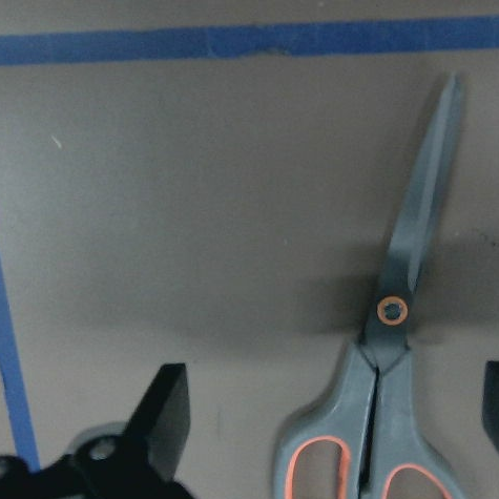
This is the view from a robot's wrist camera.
<question>Am I to the right of the scissors at pixel x=366, y=417, meaning I should slide left?</question>
<answer>No</answer>
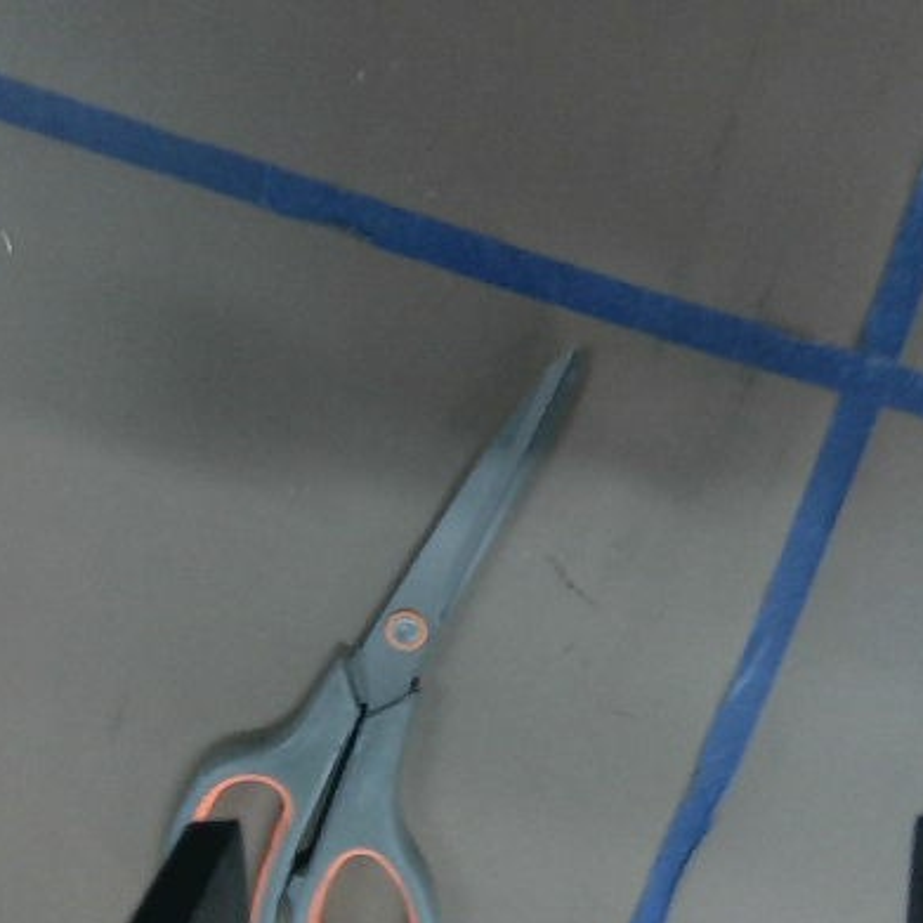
<question>Am I to the right of the scissors, meaning I should slide left?</question>
<answer>Yes</answer>
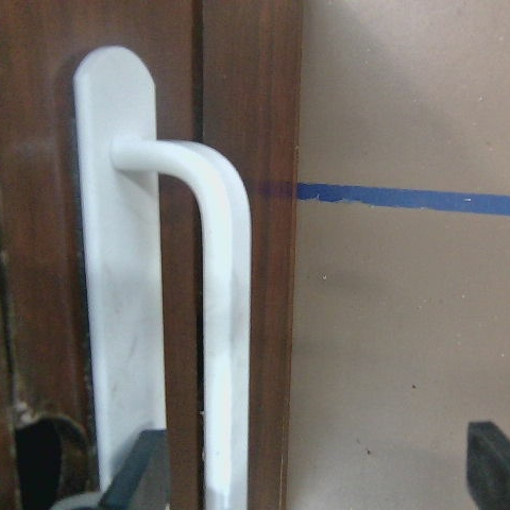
<question>Am I to the right of the handle at pixel x=122, y=158, meaning I should slide left?</question>
<answer>Yes</answer>
